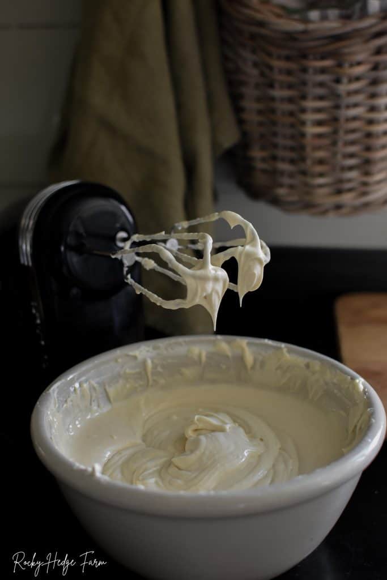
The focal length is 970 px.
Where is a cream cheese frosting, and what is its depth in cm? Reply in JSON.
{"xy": [212, 392], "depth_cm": 73.9}
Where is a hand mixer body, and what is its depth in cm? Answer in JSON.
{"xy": [77, 273], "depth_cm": 74.2}
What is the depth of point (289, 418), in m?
0.700
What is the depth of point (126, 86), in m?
0.836
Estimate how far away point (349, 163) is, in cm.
82.6
